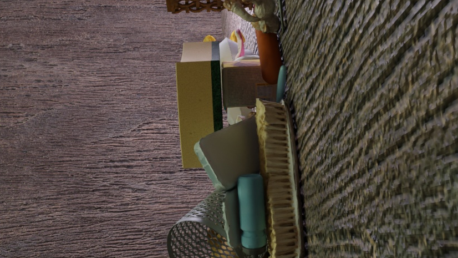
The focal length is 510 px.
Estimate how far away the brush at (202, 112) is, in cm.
99.3
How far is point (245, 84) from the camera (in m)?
0.968
